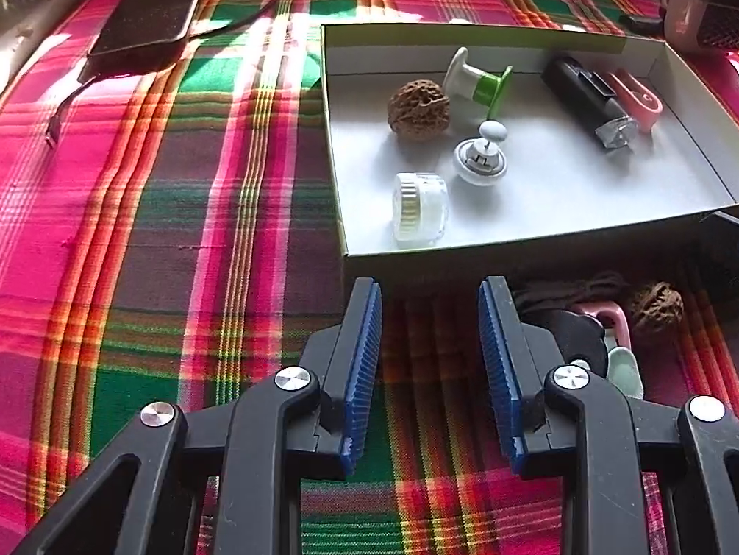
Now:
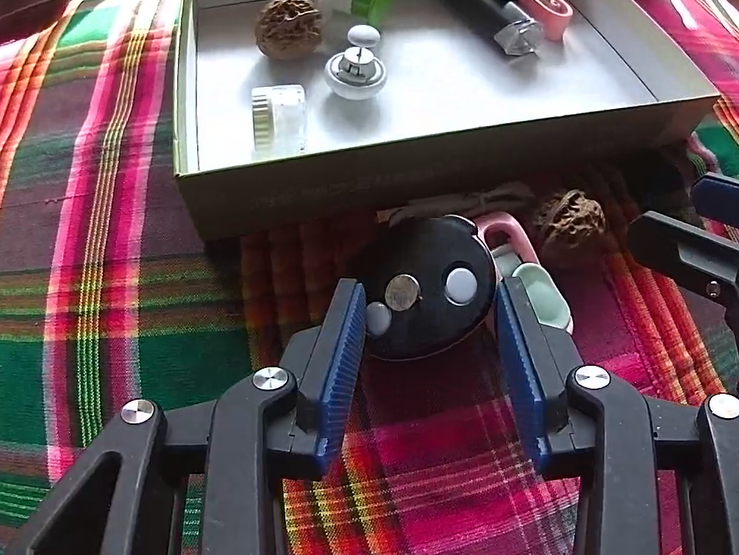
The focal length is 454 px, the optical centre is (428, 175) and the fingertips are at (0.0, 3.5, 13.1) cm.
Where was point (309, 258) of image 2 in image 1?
[440, 328]
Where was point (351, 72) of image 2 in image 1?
[479, 162]
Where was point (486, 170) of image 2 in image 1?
[592, 263]
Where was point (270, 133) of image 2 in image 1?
[417, 217]
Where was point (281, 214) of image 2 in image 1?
[420, 289]
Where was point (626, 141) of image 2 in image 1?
[707, 240]
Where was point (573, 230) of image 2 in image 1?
[659, 317]
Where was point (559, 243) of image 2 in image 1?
[646, 327]
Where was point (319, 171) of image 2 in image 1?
[463, 259]
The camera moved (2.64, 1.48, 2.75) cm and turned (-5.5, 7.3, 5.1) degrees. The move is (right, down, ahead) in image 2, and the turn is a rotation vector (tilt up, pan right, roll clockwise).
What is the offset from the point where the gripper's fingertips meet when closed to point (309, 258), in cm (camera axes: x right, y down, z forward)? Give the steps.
In image 1: (440, 328)
Lens distortion: small
With the camera's turn undone = (440, 328) rotated by (5.5, -7.3, -5.1) degrees = (394, 282)
Parallax in x = 394 - 309 = 85 px
Pixels from centre = 394 - 428 = -34 px
Depth = (focal length · move right - pixels from centre · move ahead) / parallax = (454 · 2.64 - (-34) · 2.75) / 85 = (1198.56 - (-93.5)) / 85 = 1292.06 / 85 = 15.2 cm
Right of the camera ≈ -4.1 cm
Down from the camera ≈ 2.9 cm
From the fingertips = (right, down, depth) - fingertips = (-4.1, 2.9, 15.2) - (0.0, 3.5, 13.1) = (-4.1, -0.6, 2.1) cm
Between the fingers? no
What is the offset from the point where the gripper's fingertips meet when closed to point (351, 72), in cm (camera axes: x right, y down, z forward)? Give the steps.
In image 1: (479, 162)
Lens distortion: small
With the camera's turn undone = (479, 162) rotated by (5.5, -7.3, -5.1) degrees = (418, 116)
Parallax in x = 418 - 351 = 67 px
Pixels from centre = 418 - 428 = -10 px
Depth = (focal length · move right - pixels from centre · move ahead) / parallax = (454 · 2.64 - (-10) · 2.75) / 67 = (1198.56 - (-27.5)) / 67 = 1226.06 / 67 = 18.3 cm
Right of the camera = (x - centre x) · depth / focal length = (351 - 428) · 18.3 / 454 = -3.1 cm
Down from the camera = (y - centre y) · depth / focal length = (72 - 175) · 18.3 / 454 = -4.2 cm
From the fingertips = (right, down, depth) - fingertips = (-3.1, -4.2, 18.3) - (0.0, 3.5, 13.1) = (-3.1, -7.7, 5.2) cm
Between the fingers? no
